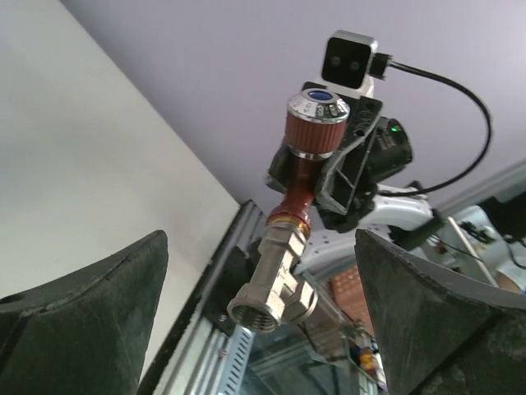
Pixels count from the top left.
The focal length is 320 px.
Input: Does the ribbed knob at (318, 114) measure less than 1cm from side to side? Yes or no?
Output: no
